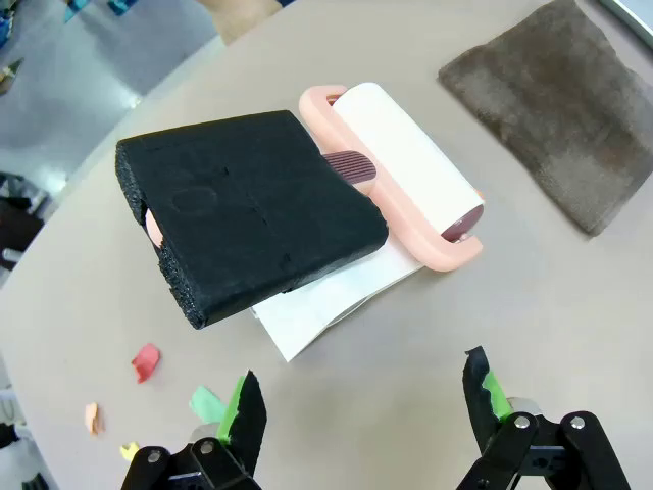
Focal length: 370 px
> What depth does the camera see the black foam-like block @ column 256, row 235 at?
approx. 127 mm
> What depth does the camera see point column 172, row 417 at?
approx. 252 mm
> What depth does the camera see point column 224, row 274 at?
approx. 115 mm
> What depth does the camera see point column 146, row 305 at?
approx. 272 mm
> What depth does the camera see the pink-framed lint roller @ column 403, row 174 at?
approx. 192 mm
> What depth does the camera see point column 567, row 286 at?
approx. 217 mm
